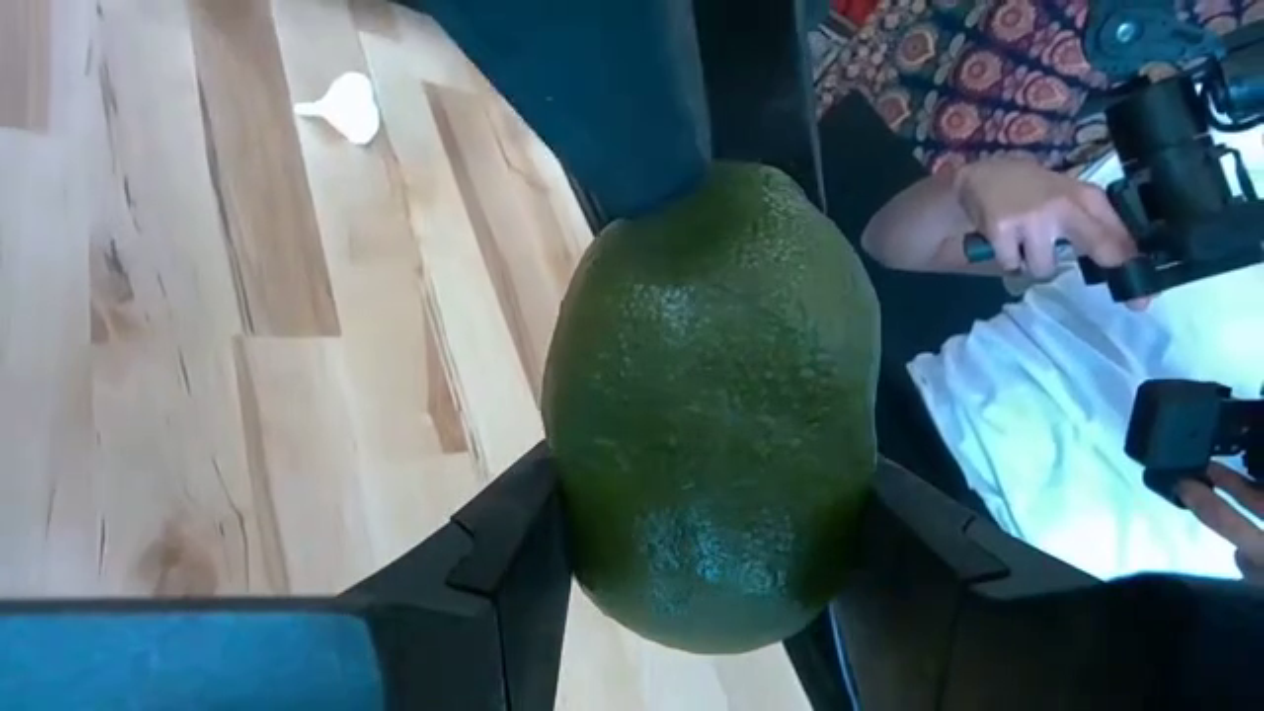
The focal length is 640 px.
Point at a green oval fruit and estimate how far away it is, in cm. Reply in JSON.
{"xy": [713, 372], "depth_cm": 7.8}
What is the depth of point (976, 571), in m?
0.063
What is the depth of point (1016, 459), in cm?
64.3
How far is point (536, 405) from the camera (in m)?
0.328
